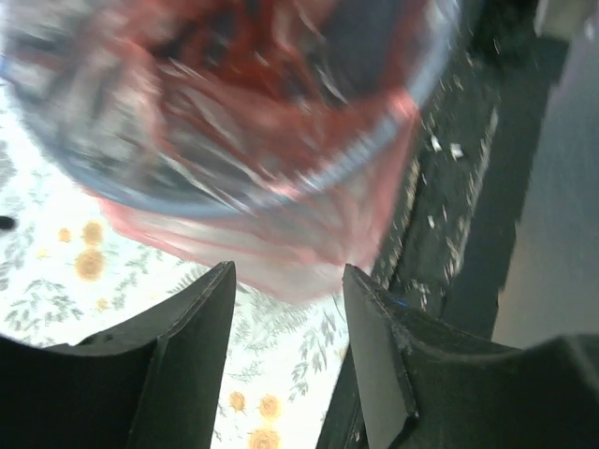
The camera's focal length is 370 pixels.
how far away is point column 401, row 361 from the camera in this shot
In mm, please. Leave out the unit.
70
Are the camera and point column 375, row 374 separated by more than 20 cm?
no
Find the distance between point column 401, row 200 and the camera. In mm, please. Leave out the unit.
449
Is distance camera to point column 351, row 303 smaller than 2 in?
no
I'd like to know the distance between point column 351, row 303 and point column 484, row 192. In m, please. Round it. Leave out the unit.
0.38
